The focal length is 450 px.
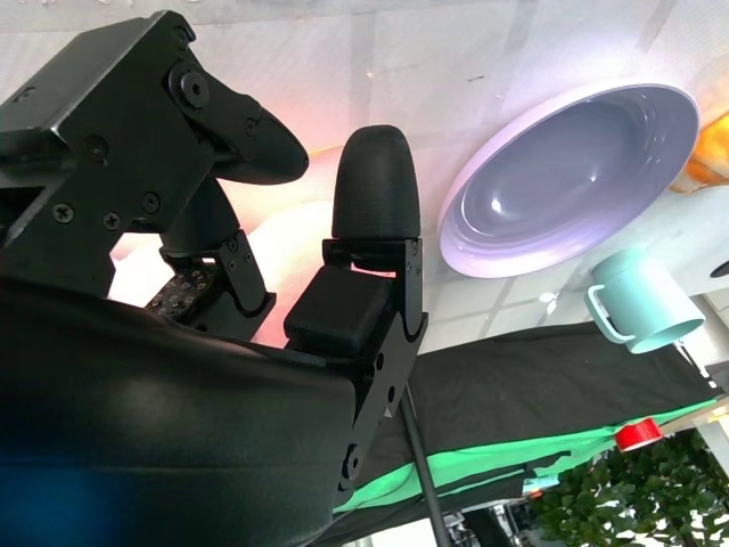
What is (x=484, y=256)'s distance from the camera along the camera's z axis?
1.267ft

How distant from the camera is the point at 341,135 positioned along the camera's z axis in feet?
0.862

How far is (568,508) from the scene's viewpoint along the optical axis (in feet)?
13.253

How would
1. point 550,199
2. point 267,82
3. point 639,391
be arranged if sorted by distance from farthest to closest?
point 639,391, point 550,199, point 267,82

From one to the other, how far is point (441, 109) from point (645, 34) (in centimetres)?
12.8

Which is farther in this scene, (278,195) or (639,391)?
(639,391)

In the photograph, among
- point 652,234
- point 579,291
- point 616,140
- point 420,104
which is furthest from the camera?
point 579,291

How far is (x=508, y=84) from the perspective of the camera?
0.873 ft

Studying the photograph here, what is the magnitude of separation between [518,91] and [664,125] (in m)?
0.112

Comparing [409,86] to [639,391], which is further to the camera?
[639,391]

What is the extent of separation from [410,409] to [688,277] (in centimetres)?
53.1

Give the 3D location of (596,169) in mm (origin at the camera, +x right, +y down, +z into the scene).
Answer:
(180, -85, 351)

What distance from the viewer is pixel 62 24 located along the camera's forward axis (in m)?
0.177

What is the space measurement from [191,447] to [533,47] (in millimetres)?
268

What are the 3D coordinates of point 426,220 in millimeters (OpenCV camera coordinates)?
(46, -44, 353)

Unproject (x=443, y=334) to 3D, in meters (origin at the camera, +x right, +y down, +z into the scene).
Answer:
(0.094, 0.071, 0.556)

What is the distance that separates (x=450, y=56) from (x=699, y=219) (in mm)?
413

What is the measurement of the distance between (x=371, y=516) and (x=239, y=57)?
116.9 cm

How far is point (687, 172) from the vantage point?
1.234 feet

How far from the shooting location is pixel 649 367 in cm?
107.5

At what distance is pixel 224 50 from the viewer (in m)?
0.203

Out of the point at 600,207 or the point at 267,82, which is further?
the point at 600,207

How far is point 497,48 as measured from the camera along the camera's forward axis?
0.243 m
